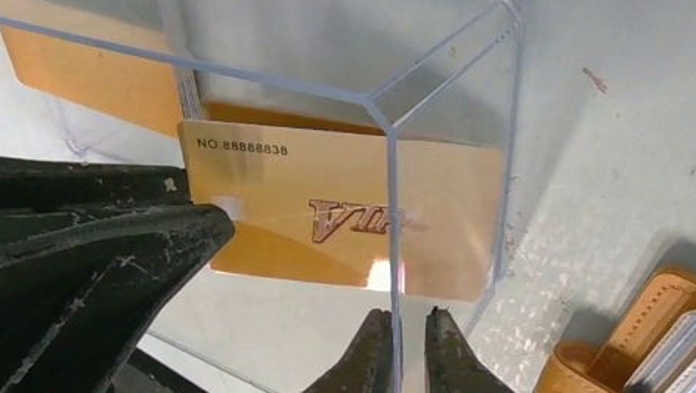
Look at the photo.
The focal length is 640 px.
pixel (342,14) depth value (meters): 0.173
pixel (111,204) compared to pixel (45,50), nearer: pixel (111,204)
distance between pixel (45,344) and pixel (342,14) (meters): 0.107
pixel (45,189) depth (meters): 0.155
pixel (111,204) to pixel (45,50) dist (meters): 0.103
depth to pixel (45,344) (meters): 0.143
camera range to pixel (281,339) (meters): 0.274
